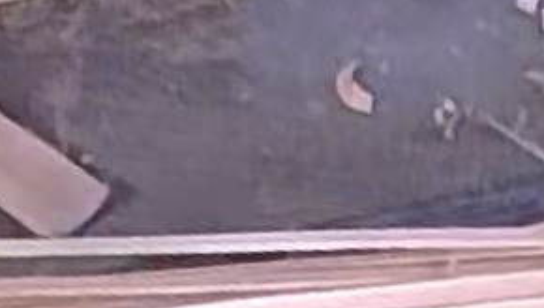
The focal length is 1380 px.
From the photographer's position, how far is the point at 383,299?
0.642 metres

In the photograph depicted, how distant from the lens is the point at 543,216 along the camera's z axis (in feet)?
2.231

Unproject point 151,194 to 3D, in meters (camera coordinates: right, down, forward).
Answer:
(-0.071, 0.024, 0.804)

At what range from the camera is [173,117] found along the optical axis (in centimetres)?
86.2

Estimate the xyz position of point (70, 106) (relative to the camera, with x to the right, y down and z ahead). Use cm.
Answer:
(-12.8, -3.0, 86.6)

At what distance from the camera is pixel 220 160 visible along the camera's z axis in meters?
0.828

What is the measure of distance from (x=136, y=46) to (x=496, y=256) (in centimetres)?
34.7

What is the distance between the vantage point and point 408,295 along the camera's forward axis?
0.644m

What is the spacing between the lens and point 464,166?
2.618 ft

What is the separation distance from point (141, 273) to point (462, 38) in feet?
1.108

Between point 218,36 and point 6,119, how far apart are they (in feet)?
0.526

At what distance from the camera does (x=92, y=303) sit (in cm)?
62.5

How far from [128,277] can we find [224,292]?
0.147ft

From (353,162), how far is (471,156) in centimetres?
6.9

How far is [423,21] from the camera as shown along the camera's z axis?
0.911m

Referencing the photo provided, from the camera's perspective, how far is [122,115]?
2.823 ft

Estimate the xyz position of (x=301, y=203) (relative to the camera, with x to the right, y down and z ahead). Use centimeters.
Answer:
(1.6, 2.8, 78.7)

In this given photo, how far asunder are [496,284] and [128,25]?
0.378 metres
